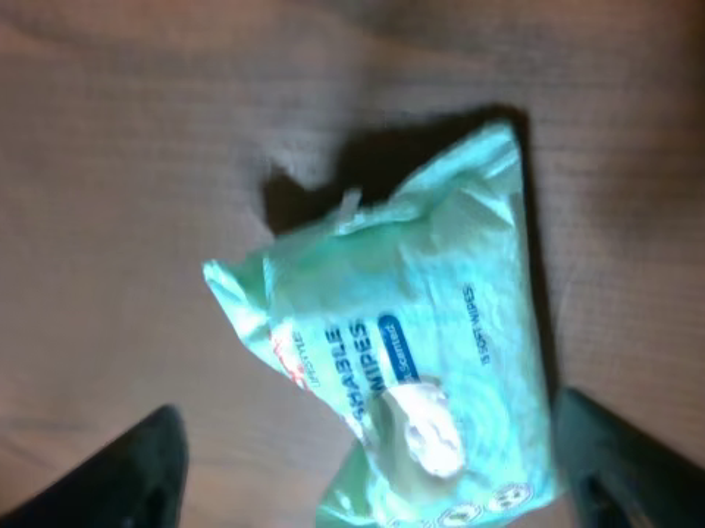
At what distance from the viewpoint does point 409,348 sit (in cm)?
10.5

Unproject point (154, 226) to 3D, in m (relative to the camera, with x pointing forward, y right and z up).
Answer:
(0.146, -0.060, 0.011)

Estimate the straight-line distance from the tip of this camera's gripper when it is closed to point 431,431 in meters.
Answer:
0.032

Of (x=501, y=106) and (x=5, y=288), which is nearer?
(x=501, y=106)

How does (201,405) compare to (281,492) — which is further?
(281,492)

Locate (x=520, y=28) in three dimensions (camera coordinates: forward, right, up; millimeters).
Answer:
(89, 32, 45)

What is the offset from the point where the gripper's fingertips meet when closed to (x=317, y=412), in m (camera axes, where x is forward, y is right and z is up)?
(0.086, -0.014, -0.022)

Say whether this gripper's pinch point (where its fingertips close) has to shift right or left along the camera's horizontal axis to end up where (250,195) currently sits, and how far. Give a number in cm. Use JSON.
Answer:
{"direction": "left", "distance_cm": 2.9}

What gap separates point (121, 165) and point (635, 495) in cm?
13.9

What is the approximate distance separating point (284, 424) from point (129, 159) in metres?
0.117

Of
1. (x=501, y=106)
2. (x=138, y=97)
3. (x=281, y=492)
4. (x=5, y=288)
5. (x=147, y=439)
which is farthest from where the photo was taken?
(x=281, y=492)

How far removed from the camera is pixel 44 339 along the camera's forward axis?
0.671 feet

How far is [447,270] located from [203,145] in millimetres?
71

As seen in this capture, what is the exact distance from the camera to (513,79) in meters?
0.095

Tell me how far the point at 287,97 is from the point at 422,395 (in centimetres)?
7.6

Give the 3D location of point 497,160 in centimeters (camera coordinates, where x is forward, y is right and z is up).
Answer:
(9.7, 3.0, 2.1)

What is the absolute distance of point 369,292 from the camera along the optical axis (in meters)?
0.103

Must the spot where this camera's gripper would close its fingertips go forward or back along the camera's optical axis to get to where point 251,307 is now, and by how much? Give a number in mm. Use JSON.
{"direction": "forward", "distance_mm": 19}

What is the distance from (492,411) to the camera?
11.9cm

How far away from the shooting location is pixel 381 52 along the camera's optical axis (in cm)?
9.9

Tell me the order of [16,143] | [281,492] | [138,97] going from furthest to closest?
1. [281,492]
2. [16,143]
3. [138,97]

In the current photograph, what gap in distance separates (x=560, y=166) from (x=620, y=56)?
0.078 feet

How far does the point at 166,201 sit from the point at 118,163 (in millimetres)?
17

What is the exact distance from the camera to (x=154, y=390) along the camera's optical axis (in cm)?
20.5

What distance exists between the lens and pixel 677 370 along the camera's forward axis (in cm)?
12.6

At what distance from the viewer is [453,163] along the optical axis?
9.9 centimetres

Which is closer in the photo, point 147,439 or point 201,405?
point 147,439
